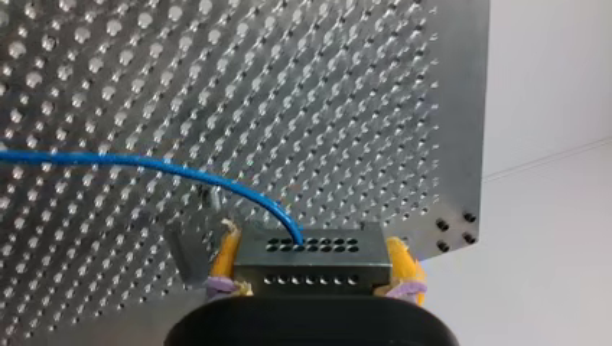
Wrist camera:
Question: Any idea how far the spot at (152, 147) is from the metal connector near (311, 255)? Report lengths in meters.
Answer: 0.246 meters.

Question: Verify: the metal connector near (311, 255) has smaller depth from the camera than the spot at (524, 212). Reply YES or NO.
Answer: YES.

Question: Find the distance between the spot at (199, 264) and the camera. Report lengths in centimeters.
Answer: 24.4 centimeters.

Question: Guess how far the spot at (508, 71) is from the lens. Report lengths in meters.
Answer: 0.974 meters.

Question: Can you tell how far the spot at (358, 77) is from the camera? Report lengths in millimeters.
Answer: 340 millimeters.

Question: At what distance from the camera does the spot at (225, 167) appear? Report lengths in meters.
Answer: 0.349 meters.

